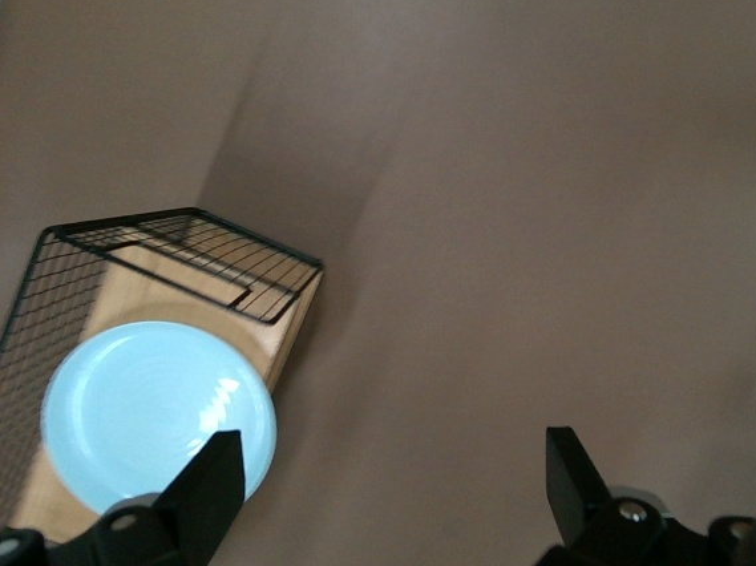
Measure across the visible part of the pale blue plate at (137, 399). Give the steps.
Real size ≈ 17.7 cm
Edge pixels: (41, 425), (270, 402)
Size in the image = √((270 − 41)² + (425 − 402)²) = 230 px
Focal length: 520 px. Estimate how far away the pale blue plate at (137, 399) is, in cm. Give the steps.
Depth = focal length × real size / size in the image = 520 × 17.7 / 230 = 40.0 cm
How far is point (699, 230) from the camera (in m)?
0.614
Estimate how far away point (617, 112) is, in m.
0.586
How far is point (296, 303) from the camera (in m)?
0.441
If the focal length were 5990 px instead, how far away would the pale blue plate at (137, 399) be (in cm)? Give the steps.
Depth = focal length × real size / size in the image = 5990 × 17.7 / 230 = 461.0 cm
